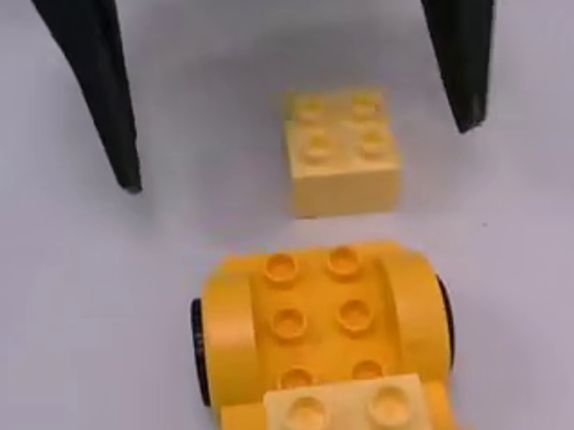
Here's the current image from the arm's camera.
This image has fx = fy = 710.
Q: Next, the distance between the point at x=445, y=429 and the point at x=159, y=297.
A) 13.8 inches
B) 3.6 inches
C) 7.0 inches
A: B
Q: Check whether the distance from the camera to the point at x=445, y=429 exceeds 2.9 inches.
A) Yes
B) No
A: A
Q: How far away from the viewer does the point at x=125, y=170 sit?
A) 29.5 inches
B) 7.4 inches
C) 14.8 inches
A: B
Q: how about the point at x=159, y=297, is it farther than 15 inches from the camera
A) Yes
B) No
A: B
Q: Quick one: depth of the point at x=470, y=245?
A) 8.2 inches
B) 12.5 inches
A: A
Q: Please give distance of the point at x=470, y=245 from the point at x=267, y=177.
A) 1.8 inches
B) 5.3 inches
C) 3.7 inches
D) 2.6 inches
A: D
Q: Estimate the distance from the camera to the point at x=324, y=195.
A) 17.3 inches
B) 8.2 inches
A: B
